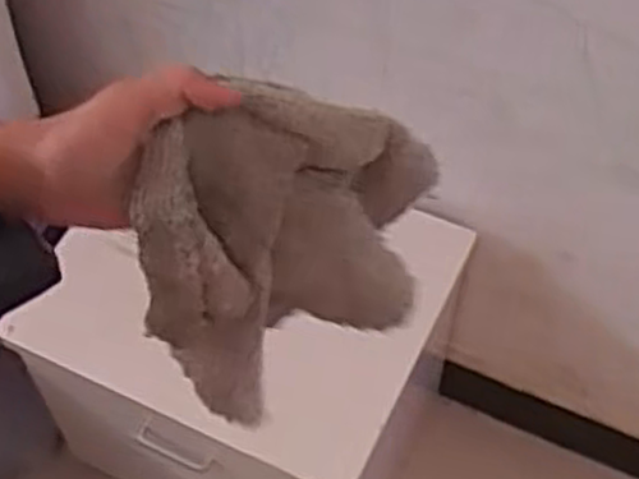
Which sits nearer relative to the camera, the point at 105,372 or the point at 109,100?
the point at 109,100

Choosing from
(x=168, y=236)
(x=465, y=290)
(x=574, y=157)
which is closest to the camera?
(x=168, y=236)

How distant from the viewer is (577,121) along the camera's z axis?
1.08 metres

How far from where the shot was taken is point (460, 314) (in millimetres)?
1458

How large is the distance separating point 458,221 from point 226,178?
2.675 feet

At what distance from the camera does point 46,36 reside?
1382 mm

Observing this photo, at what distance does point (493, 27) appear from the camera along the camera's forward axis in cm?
101.7

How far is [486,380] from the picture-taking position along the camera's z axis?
1.54 meters

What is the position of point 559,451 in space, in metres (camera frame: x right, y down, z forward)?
(0.371, 0.329, 1.575)

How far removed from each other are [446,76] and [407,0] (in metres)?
0.11

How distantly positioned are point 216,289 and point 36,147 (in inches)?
4.44

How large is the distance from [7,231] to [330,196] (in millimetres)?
164

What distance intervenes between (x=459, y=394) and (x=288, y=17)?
2.394 feet

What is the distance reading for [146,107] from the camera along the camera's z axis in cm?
47.7

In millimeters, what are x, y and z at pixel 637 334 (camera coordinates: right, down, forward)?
(402, 120, 1293)

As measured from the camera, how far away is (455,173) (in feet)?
4.02

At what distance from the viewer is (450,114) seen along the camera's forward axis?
45.45 inches

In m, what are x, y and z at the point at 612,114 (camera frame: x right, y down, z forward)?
(0.302, -0.129, 1.049)

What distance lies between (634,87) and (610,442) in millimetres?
701

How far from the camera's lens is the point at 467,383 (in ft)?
5.17

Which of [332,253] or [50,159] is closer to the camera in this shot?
[50,159]

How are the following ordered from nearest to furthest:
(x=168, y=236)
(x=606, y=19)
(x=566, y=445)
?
(x=168, y=236) → (x=606, y=19) → (x=566, y=445)
